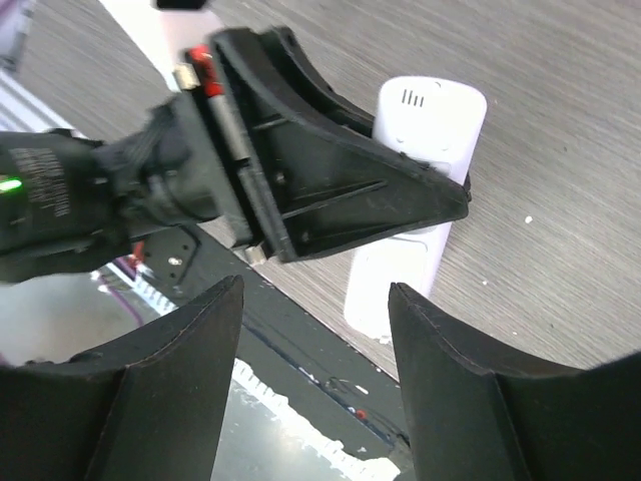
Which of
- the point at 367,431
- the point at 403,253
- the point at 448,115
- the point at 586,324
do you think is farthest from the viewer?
the point at 367,431

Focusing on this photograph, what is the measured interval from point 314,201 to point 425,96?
0.063 m

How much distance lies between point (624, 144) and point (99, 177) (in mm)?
336

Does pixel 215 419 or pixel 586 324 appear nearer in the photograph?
pixel 215 419

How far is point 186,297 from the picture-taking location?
450mm

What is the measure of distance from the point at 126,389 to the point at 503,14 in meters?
0.339

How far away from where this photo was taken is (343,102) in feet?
0.636

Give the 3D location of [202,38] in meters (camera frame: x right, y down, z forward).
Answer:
(-0.053, -0.089, 0.172)

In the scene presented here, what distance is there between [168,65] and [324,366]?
0.323m

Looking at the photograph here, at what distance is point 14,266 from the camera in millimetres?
166

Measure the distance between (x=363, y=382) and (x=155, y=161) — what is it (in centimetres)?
29.4

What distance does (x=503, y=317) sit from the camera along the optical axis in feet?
1.082

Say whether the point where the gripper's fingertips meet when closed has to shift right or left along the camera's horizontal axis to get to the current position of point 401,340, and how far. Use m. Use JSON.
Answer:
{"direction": "right", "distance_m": 0.028}

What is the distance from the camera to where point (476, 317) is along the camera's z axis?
338mm

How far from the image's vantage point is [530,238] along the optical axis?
311 mm

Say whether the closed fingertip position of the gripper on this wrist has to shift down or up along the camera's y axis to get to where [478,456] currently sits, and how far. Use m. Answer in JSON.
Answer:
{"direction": "down", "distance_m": 0.021}

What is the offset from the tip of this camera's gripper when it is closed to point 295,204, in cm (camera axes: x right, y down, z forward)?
(-0.9, -3.4, 2.6)

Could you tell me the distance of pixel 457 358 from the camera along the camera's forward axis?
2.99 inches

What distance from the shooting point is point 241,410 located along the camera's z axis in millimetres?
453

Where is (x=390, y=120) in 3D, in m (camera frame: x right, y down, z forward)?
(0.029, -0.050, 0.165)

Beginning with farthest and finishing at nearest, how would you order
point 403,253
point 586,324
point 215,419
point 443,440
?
point 586,324 > point 403,253 > point 215,419 > point 443,440

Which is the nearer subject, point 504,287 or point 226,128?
point 226,128

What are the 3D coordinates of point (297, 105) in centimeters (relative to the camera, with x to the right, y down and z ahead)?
(-1.0, -5.4, 15.8)

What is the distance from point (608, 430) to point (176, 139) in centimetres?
18.7

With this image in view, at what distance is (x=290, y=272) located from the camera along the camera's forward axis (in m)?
0.396

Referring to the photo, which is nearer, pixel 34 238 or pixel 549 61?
pixel 34 238

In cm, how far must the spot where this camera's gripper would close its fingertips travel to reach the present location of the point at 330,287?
23.6
